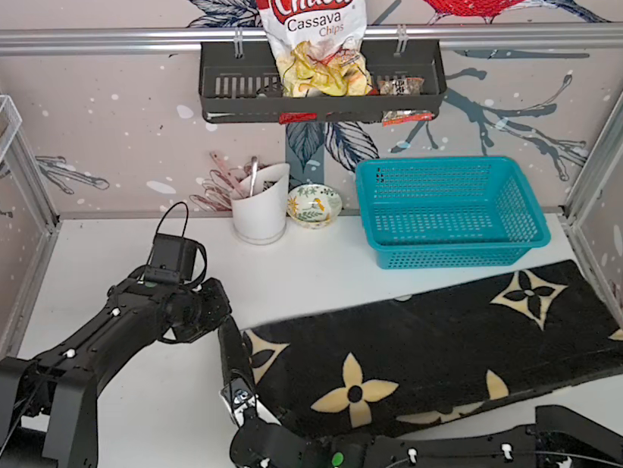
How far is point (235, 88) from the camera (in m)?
0.950
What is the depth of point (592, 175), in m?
1.182
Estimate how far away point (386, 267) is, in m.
1.125
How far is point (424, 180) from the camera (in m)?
1.232
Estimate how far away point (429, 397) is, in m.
0.934
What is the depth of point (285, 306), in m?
1.046
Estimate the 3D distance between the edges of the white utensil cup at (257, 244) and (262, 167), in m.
0.161
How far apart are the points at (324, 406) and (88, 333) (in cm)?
46.7
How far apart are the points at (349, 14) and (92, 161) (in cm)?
63.2
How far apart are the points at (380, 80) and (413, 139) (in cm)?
25.7
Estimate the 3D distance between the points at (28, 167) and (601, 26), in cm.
114.3
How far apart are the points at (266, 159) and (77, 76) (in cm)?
40.0
